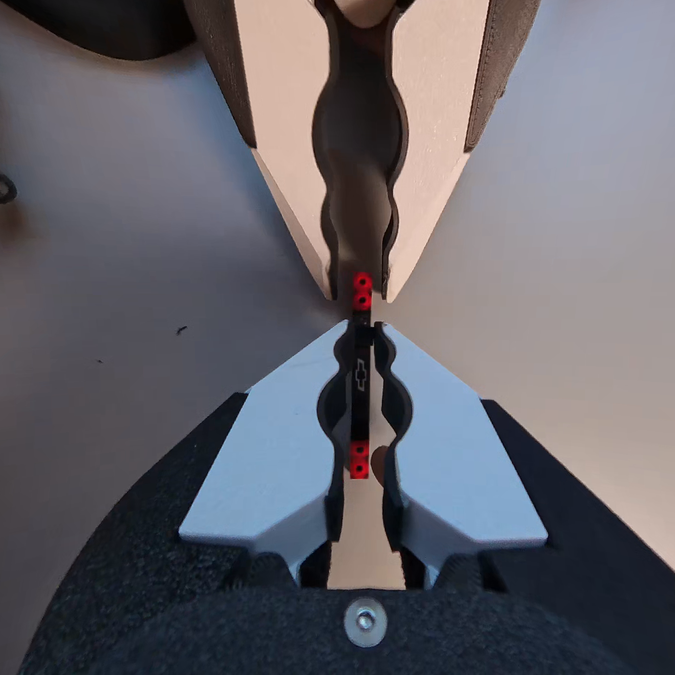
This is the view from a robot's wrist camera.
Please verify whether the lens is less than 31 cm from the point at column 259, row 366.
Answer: Yes
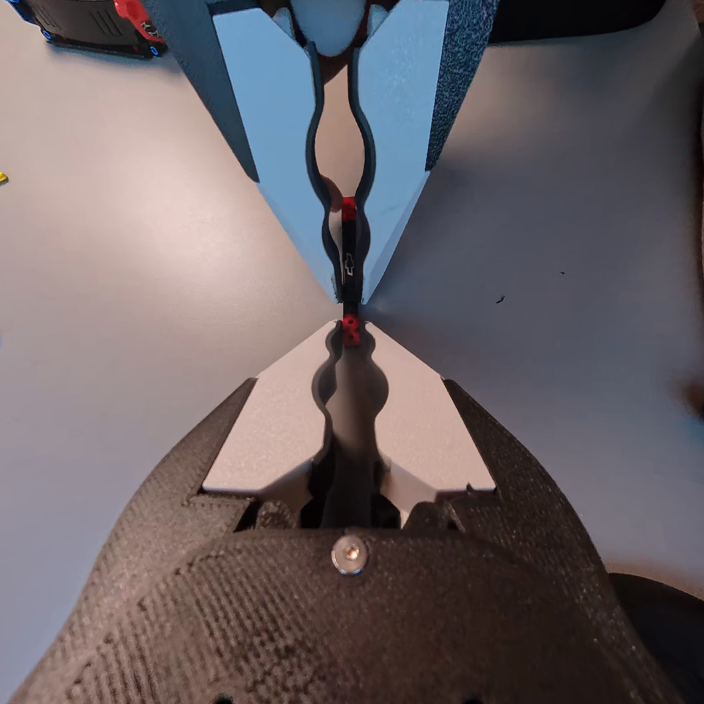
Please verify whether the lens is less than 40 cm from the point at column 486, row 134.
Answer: Yes
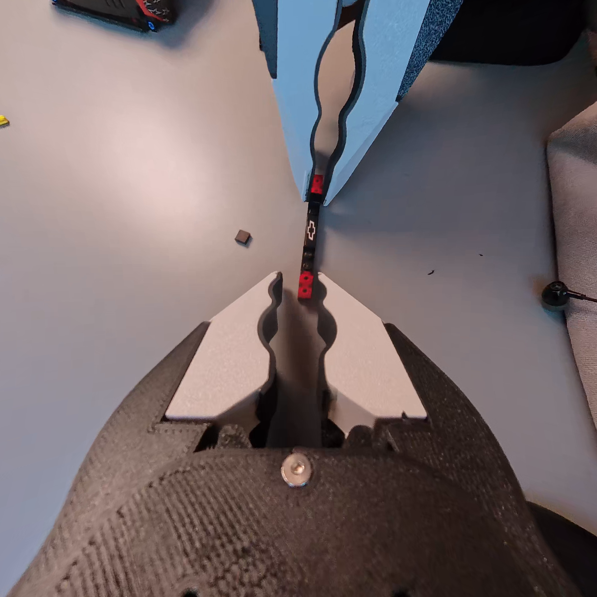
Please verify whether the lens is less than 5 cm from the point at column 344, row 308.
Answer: No
